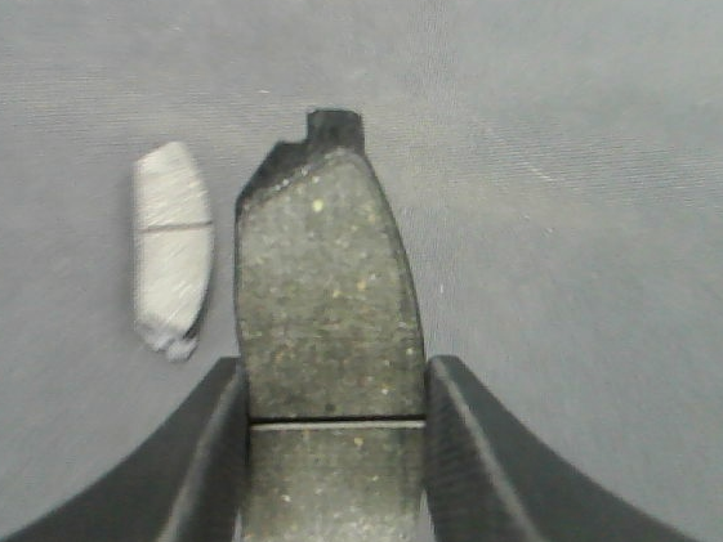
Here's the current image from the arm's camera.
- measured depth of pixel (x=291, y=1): 15 inches
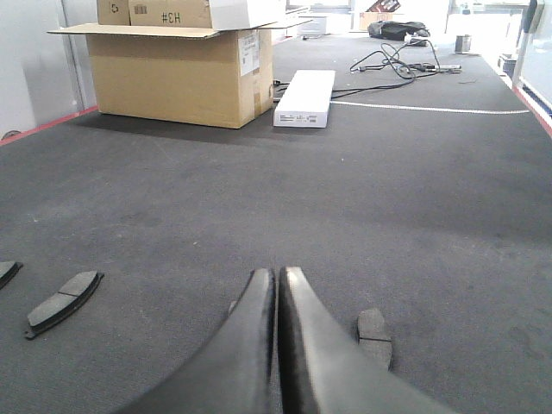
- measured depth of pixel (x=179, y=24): 43 inches
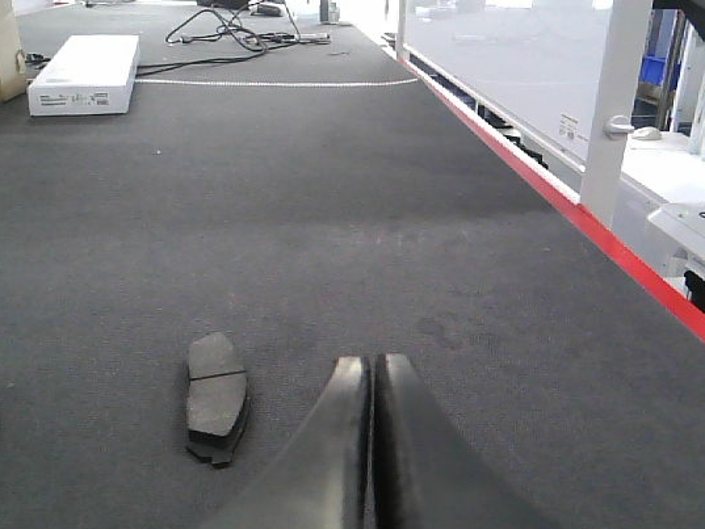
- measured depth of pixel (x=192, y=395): 15 inches
